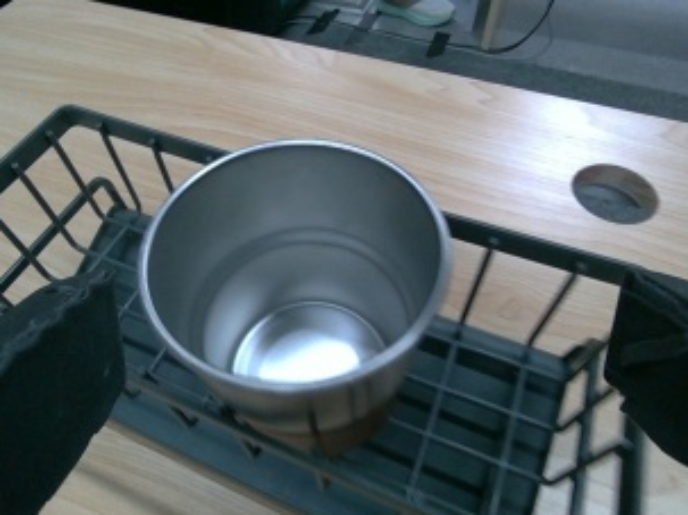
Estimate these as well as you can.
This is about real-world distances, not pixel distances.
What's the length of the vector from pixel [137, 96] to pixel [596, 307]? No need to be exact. That's roughly 35cm.
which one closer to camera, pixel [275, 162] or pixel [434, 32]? Pixel [275, 162], by the look of it.
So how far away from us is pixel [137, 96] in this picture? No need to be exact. Depth: 37cm.
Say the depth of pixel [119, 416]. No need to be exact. Estimated at 22cm.
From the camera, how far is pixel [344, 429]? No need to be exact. Maybe 14cm.
